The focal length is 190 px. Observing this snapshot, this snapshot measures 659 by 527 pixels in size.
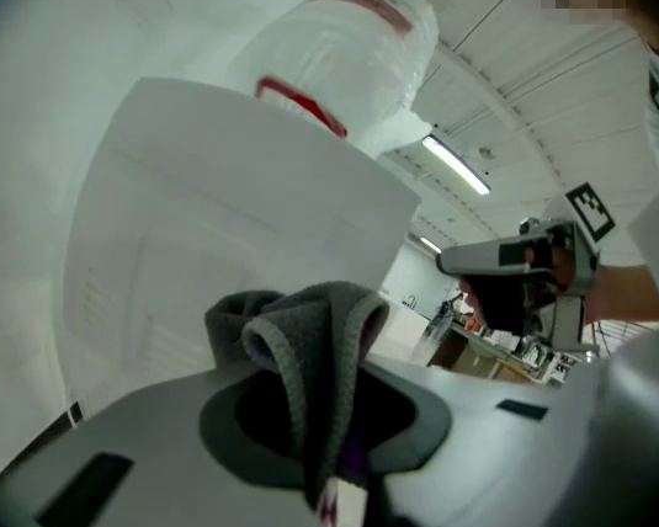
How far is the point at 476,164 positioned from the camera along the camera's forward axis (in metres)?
2.015

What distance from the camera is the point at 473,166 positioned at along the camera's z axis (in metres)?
2.090

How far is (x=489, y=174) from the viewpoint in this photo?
201.3cm

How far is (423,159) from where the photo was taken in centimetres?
259.0

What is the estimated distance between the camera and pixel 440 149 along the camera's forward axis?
1.826 m

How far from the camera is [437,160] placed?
7.981 feet

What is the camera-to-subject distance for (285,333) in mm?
62
